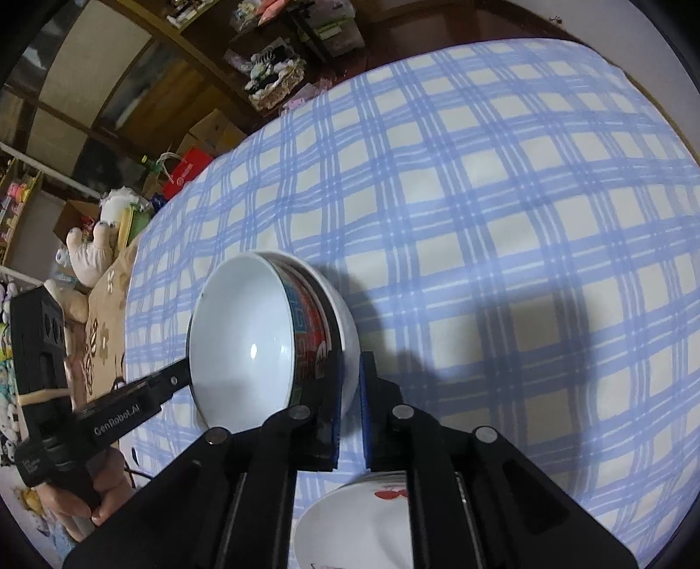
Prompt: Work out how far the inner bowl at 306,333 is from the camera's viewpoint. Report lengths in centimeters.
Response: roughly 11.2 centimeters

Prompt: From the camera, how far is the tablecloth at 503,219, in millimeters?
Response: roughly 149 millimeters

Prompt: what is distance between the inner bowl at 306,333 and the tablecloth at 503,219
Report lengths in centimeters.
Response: roughly 13.8 centimeters

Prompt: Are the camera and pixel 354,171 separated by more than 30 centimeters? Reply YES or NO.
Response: NO

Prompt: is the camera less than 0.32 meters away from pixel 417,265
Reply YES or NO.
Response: YES

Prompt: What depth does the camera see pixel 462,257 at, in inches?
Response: roughly 6.2 inches

